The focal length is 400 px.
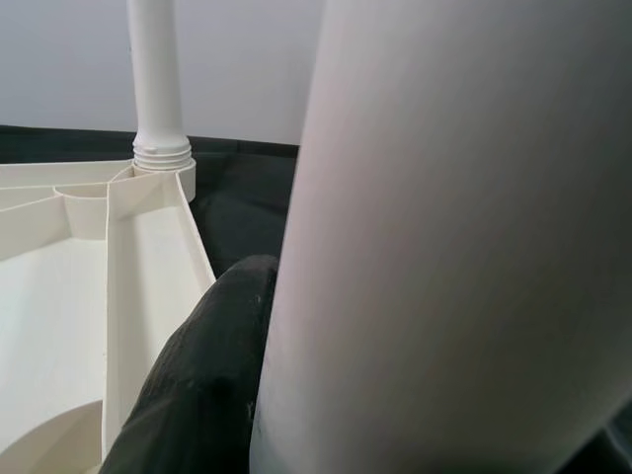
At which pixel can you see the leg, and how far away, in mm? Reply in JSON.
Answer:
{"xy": [444, 248], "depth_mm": 52}

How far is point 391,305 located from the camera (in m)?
0.057

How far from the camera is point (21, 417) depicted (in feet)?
0.561

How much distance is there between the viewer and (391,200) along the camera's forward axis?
5.2cm

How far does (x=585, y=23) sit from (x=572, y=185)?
17 millimetres

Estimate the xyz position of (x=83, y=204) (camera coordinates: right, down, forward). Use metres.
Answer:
(-0.160, -0.020, 0.273)

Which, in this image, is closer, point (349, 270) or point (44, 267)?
point (349, 270)

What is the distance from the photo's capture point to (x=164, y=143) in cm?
31.9

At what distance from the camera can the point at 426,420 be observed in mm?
63

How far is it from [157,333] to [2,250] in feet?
0.407

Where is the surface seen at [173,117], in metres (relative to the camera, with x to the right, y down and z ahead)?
(-0.114, -0.094, 0.320)

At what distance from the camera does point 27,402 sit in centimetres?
17.7

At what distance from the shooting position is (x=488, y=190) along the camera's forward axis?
4.8 cm

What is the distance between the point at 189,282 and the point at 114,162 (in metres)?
0.135

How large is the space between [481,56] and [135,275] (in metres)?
0.254

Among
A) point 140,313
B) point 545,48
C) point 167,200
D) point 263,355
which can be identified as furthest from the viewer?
point 167,200

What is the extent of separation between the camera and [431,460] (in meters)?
0.066

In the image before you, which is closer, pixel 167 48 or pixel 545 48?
pixel 545 48
